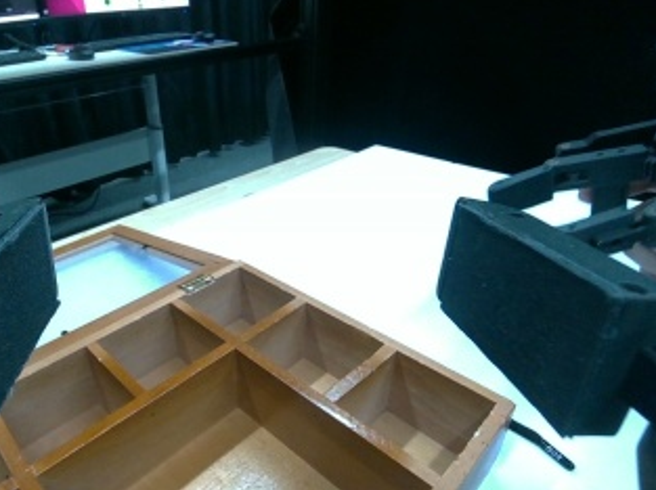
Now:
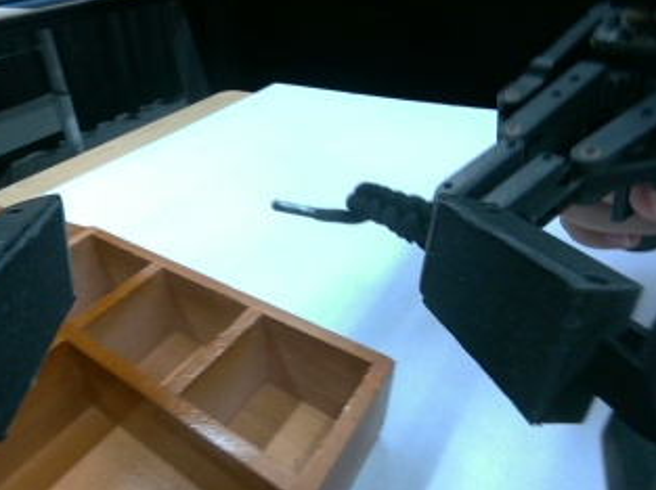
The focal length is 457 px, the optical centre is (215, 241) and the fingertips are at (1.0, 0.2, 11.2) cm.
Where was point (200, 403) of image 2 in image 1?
[348, 411]
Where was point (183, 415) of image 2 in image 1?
[339, 416]
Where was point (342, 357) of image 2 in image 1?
[467, 395]
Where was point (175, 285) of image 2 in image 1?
[314, 318]
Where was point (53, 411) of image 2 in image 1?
[214, 405]
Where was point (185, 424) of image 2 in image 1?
[340, 422]
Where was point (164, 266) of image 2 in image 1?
[307, 302]
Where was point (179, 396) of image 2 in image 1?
[334, 403]
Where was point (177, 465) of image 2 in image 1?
[314, 464]
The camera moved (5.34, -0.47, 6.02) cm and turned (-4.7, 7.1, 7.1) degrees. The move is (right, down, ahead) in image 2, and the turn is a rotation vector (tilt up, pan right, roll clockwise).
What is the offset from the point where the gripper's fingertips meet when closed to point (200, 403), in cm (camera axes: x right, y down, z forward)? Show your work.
Match in image 1: (348, 411)
Lens distortion: small
Corrected for the turn = (348, 411) rotated by (4.7, -7.1, -7.1) degrees = (302, 352)
Disparity in x = 302 - 200 = 102 px
Pixels from centre = 302 - 215 = 87 px
Depth = (focal length * move right - pixels from centre * move ahead) / disparity = (457 * 5.34 - 87 * 6.02) / 102 = (2440.38 - 523.74) / 102 = 1916.64 / 102 = 18.8 cm
Right of the camera = (x - centre x) * depth / focal length = (200 - 215) * 18.8 / 457 = -0.6 cm
Down from the camera = (y - centre y) * depth / focal length = (403 - 241) * 18.8 / 457 = 6.7 cm
From the fingertips = (right, down, depth) - fingertips = (-0.6, 6.7, 18.8) - (1.0, 0.2, 11.2) = (-1.6, 6.5, 7.6) cm
Between the fingers? no
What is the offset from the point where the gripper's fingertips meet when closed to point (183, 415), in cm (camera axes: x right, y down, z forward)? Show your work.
Match in image 1: (339, 416)
Lens distortion: small
Corrected for the turn = (339, 416) rotated by (4.7, -7.1, -7.1) degrees = (295, 358)
Disparity in x = 295 - 183 = 112 px
Pixels from centre = 295 - 215 = 80 px
Depth = (focal length * move right - pixels from centre * move ahead) / disparity = (457 * 5.34 - 80 * 6.02) / 112 = (2440.38 - 481.6) / 112 = 1958.78 / 112 = 17.5 cm
Right of the camera = (x - centre x) * depth / focal length = (183 - 215) * 17.5 / 457 = -1.2 cm
Down from the camera = (y - centre y) * depth / focal length = (415 - 241) * 17.5 / 457 = 6.7 cm
From the fingertips = (right, down, depth) - fingertips = (-1.2, 6.7, 17.5) - (1.0, 0.2, 11.2) = (-2.2, 6.5, 6.3) cm
Between the fingers? no
